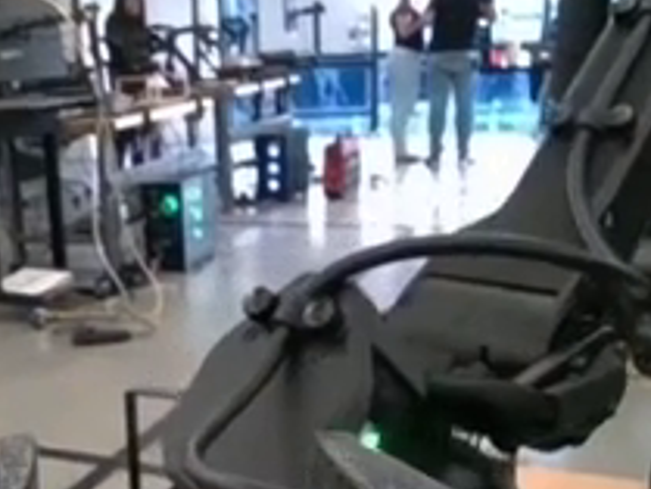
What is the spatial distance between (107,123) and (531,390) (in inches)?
167.80

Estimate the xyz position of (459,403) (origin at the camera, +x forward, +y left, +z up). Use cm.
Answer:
(32.4, -3.9, -4.9)

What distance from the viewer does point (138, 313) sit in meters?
4.266

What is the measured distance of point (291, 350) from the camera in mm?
307

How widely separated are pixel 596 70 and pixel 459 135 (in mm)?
5139

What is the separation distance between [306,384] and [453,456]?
0.192 feet

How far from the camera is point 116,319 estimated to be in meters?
4.161

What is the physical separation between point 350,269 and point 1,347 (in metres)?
3.792

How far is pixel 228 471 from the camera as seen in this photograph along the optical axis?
0.939 feet

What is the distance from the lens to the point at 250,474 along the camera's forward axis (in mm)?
283

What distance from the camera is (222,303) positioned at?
4399 millimetres

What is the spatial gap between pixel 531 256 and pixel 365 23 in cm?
552.0

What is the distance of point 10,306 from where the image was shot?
4364mm

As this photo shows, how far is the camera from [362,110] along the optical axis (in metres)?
5.821

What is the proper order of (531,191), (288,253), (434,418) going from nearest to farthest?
(434,418), (531,191), (288,253)

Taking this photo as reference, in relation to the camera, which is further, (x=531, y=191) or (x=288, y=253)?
(x=288, y=253)

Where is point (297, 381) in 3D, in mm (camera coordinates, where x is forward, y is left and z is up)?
(298, 9, -40)

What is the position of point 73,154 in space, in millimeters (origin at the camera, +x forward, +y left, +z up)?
(4838, 1224, 447)

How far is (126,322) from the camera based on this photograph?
4.122 m

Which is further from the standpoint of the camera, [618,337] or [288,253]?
[288,253]

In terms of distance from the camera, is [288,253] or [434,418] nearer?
[434,418]

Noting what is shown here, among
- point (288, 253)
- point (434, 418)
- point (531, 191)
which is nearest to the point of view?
point (434, 418)
